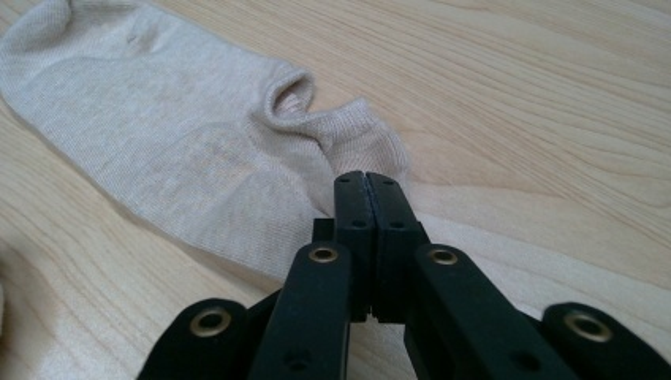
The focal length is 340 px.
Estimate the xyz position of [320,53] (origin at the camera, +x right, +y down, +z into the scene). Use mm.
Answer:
(-6, -63, 156)

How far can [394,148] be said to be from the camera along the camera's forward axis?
111mm

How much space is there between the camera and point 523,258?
112mm

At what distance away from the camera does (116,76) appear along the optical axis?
0.130 metres

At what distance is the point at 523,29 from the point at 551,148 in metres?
0.076

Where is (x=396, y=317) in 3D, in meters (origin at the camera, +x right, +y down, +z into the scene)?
(0.014, 0.028, 0.077)

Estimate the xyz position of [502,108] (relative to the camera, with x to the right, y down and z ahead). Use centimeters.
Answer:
(7.1, -3.5, 14.5)

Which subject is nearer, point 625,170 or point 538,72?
point 625,170

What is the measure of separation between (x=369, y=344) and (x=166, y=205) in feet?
0.231

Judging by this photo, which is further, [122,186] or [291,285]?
[122,186]

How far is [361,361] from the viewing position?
3.74 inches

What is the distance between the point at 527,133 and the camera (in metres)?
0.138

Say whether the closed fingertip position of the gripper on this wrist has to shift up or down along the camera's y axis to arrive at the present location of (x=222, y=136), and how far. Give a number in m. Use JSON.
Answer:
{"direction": "up", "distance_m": 0.026}

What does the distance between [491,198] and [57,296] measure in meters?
0.142

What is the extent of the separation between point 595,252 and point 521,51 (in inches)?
3.98

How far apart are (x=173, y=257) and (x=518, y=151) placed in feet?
0.428

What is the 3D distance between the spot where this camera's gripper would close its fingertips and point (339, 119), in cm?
3.3

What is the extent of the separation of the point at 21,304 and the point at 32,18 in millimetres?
114

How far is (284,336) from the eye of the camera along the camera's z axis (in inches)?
2.05

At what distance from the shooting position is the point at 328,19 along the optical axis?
0.169 metres

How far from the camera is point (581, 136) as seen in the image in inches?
5.48

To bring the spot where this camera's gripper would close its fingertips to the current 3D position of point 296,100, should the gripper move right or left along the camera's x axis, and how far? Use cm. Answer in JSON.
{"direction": "left", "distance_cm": 2.3}

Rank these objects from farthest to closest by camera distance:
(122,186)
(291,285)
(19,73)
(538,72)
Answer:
(538,72) > (19,73) > (122,186) > (291,285)

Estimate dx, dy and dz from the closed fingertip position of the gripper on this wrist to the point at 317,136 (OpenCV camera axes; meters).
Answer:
(-0.015, -0.026, 0.000)

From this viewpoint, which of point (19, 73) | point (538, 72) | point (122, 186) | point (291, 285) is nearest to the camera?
point (291, 285)

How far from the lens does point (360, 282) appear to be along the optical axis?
7.7 cm

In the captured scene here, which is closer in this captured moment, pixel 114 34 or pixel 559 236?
pixel 559 236
